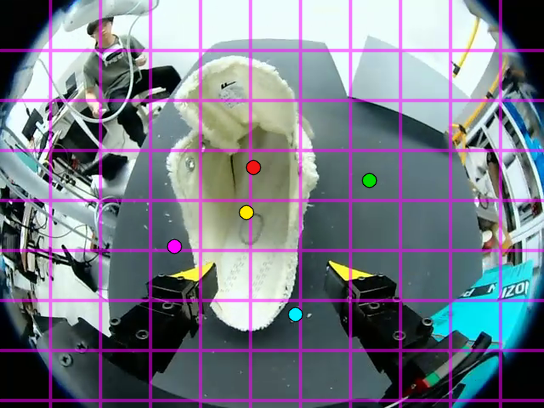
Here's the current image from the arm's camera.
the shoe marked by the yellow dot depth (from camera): 18.3 cm
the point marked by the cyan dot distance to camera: 15.4 cm
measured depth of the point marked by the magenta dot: 17.7 cm
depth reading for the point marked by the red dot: 20.4 cm
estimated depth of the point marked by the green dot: 21.3 cm
